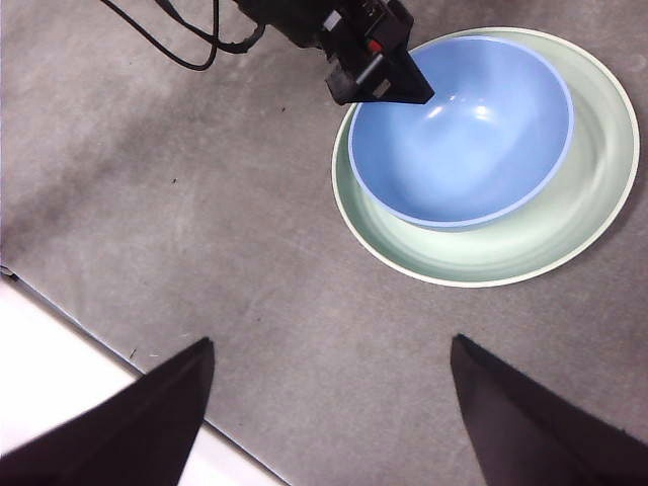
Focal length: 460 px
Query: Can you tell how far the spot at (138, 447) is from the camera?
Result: 0.084 m
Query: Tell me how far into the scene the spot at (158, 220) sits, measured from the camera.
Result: 0.416 m
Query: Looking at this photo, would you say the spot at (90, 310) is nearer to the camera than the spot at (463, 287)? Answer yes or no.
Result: No
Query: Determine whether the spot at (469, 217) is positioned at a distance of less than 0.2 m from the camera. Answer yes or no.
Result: No
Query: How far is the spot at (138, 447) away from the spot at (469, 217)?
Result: 0.275 m
